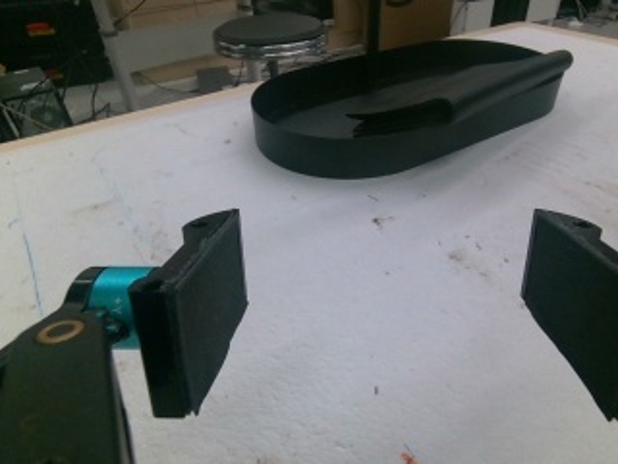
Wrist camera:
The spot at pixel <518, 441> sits 6 in from the camera.
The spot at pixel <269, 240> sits 9 in from the camera.
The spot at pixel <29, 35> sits 87 in from the camera.
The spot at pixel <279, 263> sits 9 in from the camera.
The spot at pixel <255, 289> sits 8 in from the camera.
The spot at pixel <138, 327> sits 3 in from the camera.
